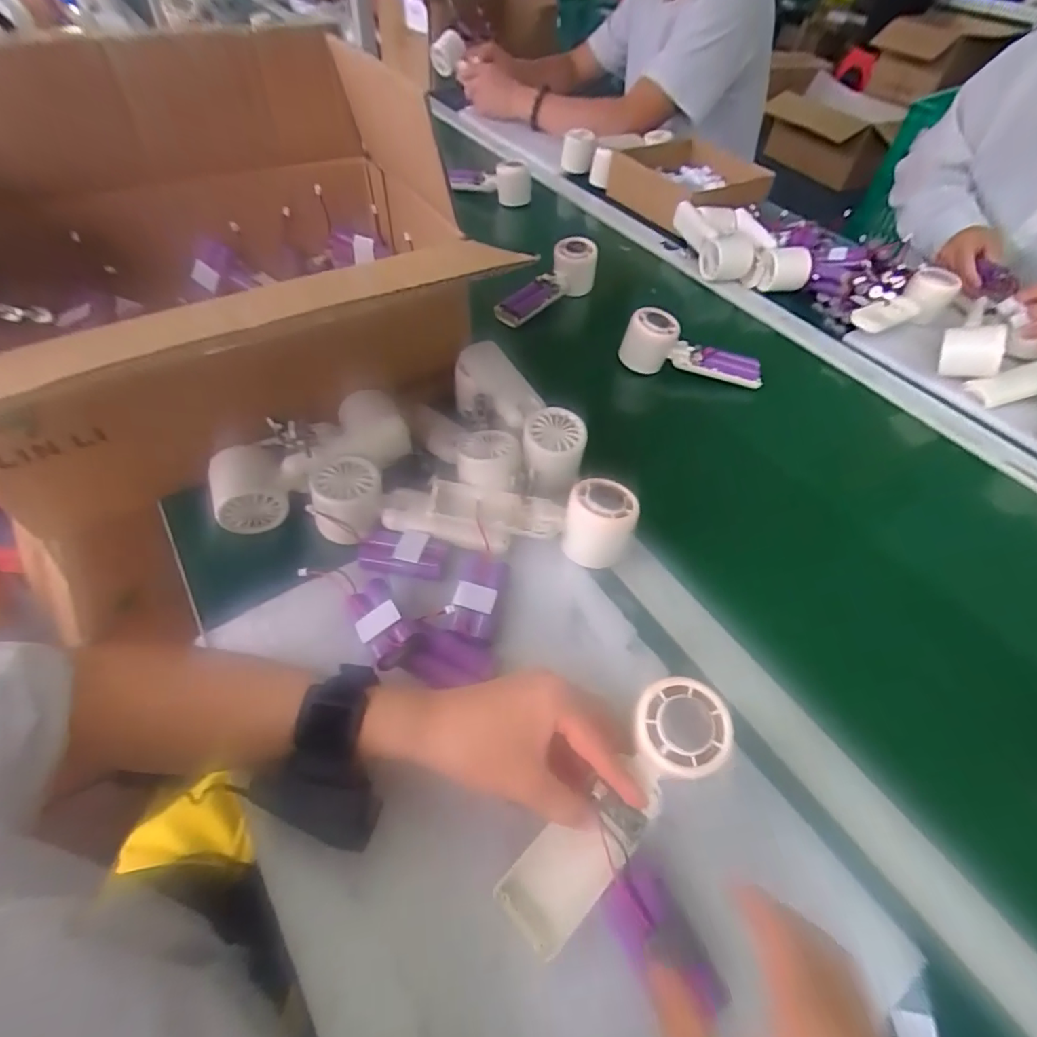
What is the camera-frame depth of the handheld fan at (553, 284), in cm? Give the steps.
Opposite edges: (595, 243), (512, 328)
Real size across the view ≈ 15.8 cm
Size in the image = √((595 − 512)² + (328 − 243)²) = 119 px
Focal length ≈ 530 px
Distance = focal length × real size ÷ size in the image = 530 × 15.8 ÷ 119 = 70.4 cm
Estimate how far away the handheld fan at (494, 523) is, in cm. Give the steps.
Opposite edges: (386, 496), (632, 536)
Real size across the view ≈ 20.4 cm
Size in the image = √((632 − 386)² + (536 − 496)²) = 249 px
Distance = focal length × real size ÷ size in the image = 530 × 20.4 ÷ 249 = 43.4 cm
